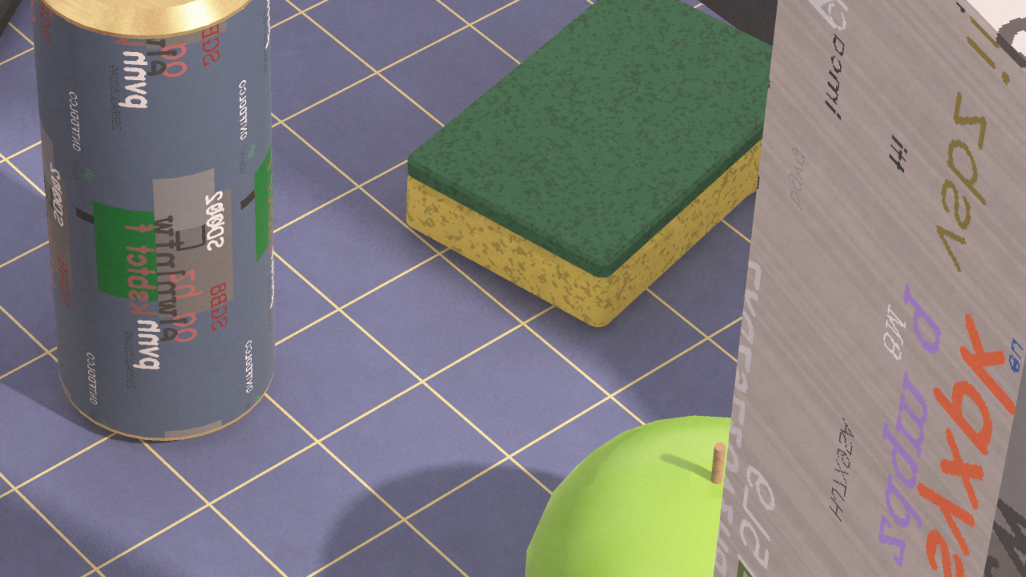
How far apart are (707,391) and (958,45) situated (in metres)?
0.379

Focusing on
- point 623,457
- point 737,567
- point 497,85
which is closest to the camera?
point 737,567

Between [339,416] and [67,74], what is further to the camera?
[339,416]

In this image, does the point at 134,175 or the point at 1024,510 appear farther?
the point at 134,175

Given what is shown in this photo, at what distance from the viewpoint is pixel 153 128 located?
0.775 metres

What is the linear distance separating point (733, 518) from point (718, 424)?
0.150 metres

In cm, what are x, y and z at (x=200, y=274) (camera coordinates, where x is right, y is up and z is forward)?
(-7.2, 0.3, 80.9)

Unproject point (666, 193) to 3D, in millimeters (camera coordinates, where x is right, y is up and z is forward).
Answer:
(39, 24, 884)

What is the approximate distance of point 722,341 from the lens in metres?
0.881

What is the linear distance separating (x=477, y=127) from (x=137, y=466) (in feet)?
0.427

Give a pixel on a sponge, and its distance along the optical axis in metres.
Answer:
[599,155], 0.894 metres

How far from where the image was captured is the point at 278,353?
0.872m

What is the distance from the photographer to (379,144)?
0.930 m

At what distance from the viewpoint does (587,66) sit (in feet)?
3.015

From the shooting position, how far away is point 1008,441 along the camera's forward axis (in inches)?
20.31

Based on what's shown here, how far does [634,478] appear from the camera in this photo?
748mm

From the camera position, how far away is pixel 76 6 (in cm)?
75.9
